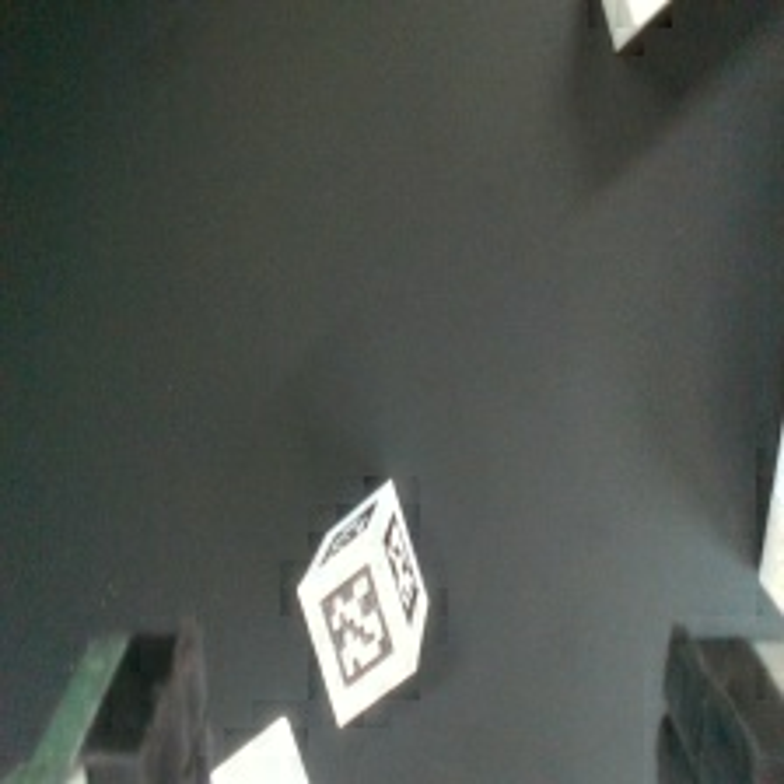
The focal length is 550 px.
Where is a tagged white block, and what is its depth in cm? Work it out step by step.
Location: (362, 596)
Endpoints: (309, 619), (420, 586)
Size in the image = √((420 − 309)² + (619 − 586)²) = 116 px
Physical size ≈ 4.1 cm
Distance = focal length × physical size / size in the image = 550 × 4.1 / 116 = 19.4 cm
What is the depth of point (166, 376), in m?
0.222
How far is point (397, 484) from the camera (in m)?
0.208
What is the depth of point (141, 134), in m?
0.212
